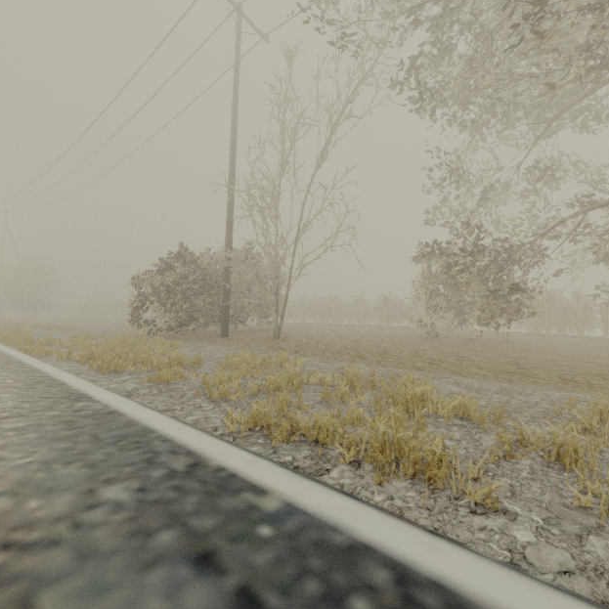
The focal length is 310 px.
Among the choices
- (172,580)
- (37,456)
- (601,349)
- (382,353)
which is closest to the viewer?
(172,580)

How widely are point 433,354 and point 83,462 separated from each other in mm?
6964

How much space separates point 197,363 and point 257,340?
5.38 m

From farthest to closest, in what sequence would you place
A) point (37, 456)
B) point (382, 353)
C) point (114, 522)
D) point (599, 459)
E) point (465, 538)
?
1. point (382, 353)
2. point (599, 459)
3. point (37, 456)
4. point (465, 538)
5. point (114, 522)

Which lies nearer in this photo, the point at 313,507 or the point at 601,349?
the point at 313,507

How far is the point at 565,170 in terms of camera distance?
307 inches

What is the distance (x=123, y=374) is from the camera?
13.0 ft

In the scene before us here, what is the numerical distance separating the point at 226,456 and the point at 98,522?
59 centimetres

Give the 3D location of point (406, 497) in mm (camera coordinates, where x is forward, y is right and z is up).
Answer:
(1392, 455, -863)

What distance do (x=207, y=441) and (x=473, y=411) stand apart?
6.45 feet

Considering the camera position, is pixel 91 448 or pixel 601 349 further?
pixel 601 349

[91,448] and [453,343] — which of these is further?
[453,343]

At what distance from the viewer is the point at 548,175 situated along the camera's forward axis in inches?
314

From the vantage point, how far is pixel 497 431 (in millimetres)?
2205

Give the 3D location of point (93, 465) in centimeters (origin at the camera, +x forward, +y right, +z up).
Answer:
(134, -91, -70)

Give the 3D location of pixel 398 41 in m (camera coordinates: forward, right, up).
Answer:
(6.39, 1.90, 5.31)

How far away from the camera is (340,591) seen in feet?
2.49

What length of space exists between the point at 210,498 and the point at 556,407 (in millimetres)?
2790

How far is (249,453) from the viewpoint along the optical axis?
5.13 feet

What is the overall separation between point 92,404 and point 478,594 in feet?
8.12

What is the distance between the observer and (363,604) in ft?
2.39

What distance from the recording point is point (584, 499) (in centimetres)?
135

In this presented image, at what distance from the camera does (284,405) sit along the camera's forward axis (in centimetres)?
271
